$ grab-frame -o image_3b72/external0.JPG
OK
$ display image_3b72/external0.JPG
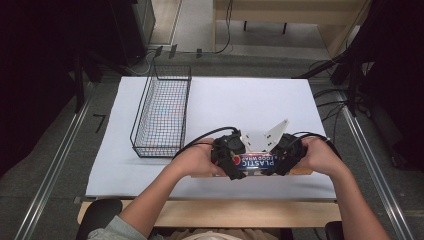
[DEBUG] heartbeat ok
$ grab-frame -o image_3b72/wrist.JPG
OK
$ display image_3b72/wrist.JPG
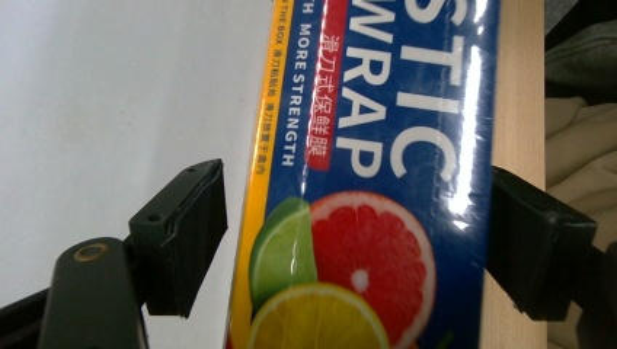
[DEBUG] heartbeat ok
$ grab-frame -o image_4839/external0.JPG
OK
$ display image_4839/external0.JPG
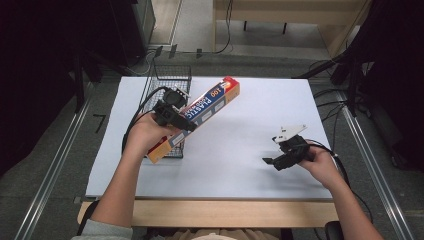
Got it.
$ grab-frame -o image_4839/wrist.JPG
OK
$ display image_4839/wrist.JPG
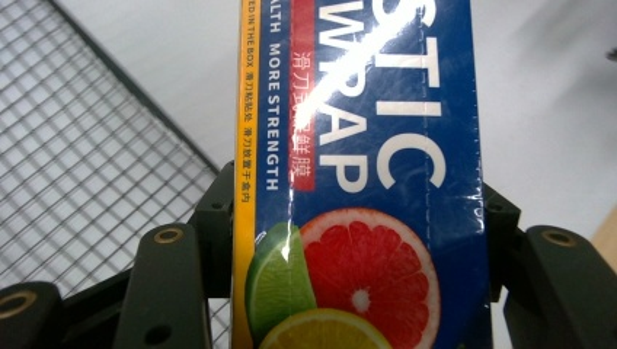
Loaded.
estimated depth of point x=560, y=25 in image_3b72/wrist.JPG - 13.1 inches
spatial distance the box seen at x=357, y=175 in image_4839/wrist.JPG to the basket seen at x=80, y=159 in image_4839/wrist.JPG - 9.4 inches
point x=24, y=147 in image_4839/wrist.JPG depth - 8.9 inches
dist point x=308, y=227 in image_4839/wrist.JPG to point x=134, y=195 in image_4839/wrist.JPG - 8.0 inches
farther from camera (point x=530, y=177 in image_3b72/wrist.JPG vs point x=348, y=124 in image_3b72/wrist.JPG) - point x=530, y=177 in image_3b72/wrist.JPG
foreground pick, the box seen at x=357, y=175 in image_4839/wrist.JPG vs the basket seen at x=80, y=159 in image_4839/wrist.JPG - the box
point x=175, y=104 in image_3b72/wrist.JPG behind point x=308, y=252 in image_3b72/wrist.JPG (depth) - 4.6 inches
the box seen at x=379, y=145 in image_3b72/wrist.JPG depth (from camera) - 2.4 inches
